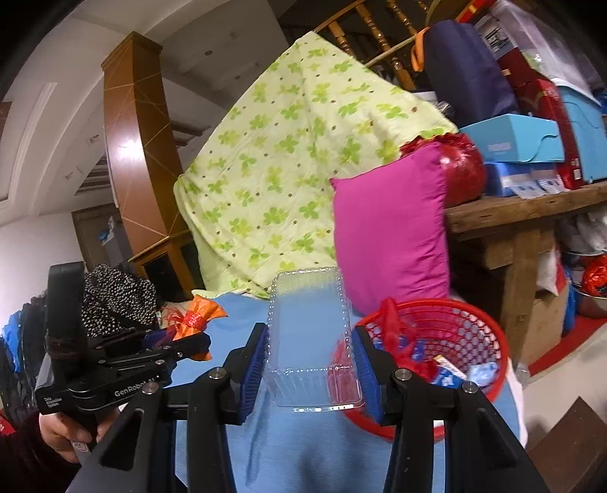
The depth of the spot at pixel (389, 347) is 30.5cm.
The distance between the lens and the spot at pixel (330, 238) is 108.9cm.
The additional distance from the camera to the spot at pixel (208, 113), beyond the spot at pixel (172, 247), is 174.5cm.
